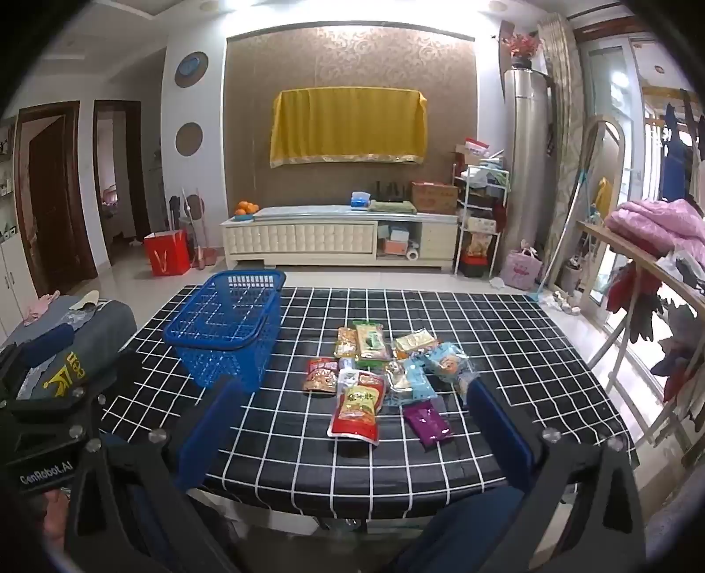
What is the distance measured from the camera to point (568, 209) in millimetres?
1385

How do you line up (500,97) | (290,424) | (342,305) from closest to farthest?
(290,424), (342,305), (500,97)

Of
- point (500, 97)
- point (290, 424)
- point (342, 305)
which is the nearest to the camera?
point (290, 424)

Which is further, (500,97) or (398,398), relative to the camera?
(500,97)

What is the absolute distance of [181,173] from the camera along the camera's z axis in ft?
5.46

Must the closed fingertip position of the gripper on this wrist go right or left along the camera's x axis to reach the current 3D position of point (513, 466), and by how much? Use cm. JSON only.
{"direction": "right", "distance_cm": 5.1}

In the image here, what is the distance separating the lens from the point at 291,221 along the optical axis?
161.9 cm

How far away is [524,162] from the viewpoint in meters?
1.41

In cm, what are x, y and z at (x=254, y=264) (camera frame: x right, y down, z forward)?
(-68.7, -25.4, 180.5)

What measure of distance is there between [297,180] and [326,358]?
1672 millimetres

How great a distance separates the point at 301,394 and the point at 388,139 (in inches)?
69.96

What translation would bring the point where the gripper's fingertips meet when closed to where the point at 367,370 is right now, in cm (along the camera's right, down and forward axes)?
(2.2, 7.9, 31.2)

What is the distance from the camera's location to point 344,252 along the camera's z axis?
1.72m

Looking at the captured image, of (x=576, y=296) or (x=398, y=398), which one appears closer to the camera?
(x=398, y=398)

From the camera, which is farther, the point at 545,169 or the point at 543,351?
the point at 545,169

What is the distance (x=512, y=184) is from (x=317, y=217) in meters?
1.37

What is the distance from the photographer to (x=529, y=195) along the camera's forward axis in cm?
149.4

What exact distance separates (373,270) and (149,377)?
59.64 inches

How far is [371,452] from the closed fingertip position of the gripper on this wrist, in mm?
236

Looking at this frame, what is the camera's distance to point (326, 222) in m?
1.62

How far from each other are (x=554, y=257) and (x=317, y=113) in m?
1.95

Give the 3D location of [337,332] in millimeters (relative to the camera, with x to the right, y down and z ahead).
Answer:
(-30, 63, 532)

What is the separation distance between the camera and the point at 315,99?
4.795 feet

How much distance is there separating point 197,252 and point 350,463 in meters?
2.04

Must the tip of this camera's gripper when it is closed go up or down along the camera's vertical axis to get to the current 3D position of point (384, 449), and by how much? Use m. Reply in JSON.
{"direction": "down", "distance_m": 0.154}

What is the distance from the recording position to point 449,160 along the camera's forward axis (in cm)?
171.5

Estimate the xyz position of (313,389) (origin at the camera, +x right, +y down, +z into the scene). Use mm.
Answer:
(-60, 137, 400)
